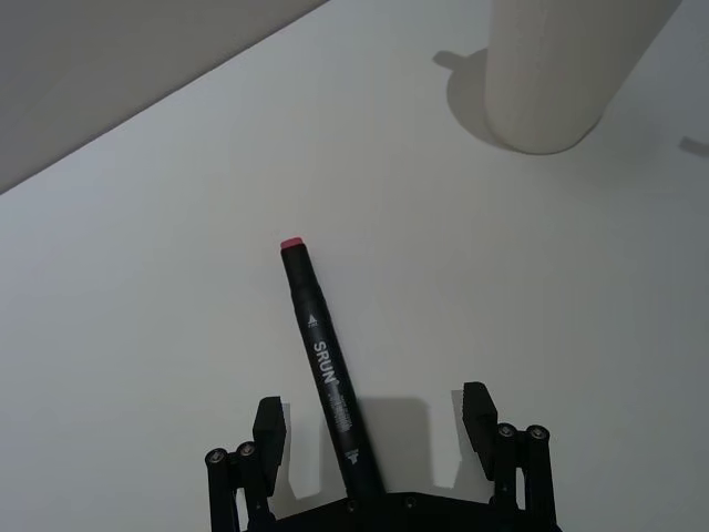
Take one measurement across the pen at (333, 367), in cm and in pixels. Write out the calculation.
Physical span ≈ 1.4 cm
Opposite edges: (313, 373), (345, 364)
Span in pixels = sqrt((345 - 313)^2 + (373 - 364)^2) = 33 px
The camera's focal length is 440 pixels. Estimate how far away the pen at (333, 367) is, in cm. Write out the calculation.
Distance from the camera = focal length * physical span / span in pixels = 440 * 1.4 / 33 = 18.7 cm
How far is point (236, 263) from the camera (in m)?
0.226
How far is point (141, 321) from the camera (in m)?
0.214
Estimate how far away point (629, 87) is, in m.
0.269
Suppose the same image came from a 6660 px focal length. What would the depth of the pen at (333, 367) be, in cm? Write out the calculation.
Distance from the camera = focal length * physical span / span in pixels = 6660 * 1.4 / 33 = 282.5 cm
